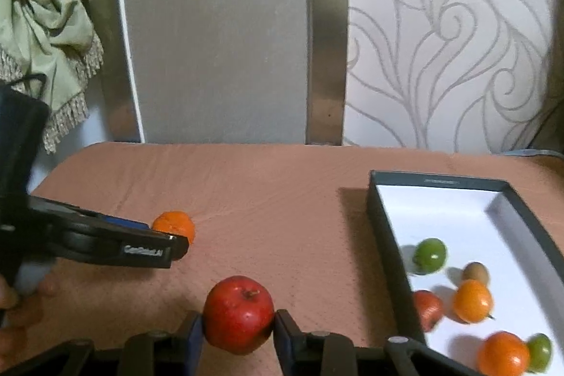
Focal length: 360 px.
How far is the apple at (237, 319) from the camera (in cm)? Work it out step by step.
Physical span ≈ 3.1 cm
Edge pixels: (227, 351), (251, 279)
Apparent span = √((251 − 227)² + (351 − 279)²) = 76 px
Distance from the camera = focal length × physical span ÷ apparent span = 360 × 3.1 ÷ 76 = 14.7 cm
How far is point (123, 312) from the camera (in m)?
0.265
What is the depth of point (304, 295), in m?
0.270
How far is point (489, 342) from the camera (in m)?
0.185
